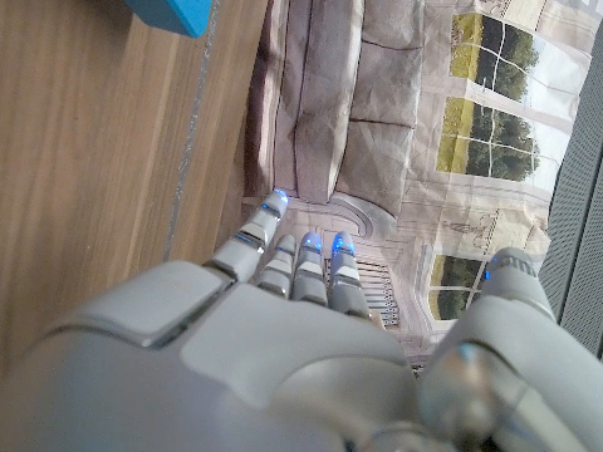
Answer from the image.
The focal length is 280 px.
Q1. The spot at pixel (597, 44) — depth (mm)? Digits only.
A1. 1263

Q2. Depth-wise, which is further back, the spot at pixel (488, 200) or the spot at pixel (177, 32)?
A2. spot at pixel (488, 200)

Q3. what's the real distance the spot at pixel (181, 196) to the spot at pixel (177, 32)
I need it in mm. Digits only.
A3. 214

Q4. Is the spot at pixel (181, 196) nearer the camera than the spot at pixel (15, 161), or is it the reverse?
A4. spot at pixel (15, 161)

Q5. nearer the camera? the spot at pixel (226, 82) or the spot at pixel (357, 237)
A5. spot at pixel (226, 82)

